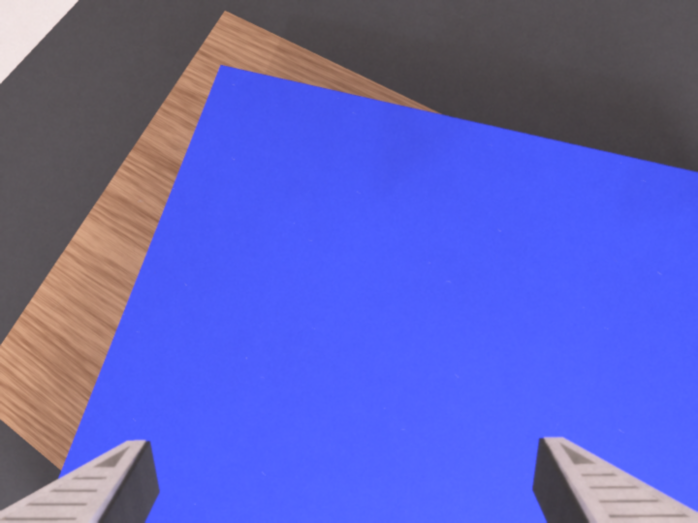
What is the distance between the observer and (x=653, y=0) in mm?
233

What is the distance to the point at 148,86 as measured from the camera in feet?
0.885

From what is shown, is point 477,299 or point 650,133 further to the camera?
point 650,133

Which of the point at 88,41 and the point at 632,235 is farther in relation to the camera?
the point at 88,41

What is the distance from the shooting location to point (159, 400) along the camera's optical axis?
0.194 metres

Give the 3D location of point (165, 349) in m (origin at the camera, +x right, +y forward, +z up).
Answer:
(-0.075, 0.197, -0.036)

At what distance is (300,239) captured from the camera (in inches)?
7.76

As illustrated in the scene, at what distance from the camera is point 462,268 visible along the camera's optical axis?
18.5 centimetres

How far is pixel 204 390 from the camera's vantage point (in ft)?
0.629

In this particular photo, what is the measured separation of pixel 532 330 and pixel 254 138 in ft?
0.453

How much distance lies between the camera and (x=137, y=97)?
27.0cm

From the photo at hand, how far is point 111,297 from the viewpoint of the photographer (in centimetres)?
24.9

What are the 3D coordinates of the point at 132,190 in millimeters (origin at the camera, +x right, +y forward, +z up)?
(-116, 259, 38)

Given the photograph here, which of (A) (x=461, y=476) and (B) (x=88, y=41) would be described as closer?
(A) (x=461, y=476)

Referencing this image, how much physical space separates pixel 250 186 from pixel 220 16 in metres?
0.128

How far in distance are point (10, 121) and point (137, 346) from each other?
0.179 metres

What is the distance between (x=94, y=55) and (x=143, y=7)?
0.132 ft
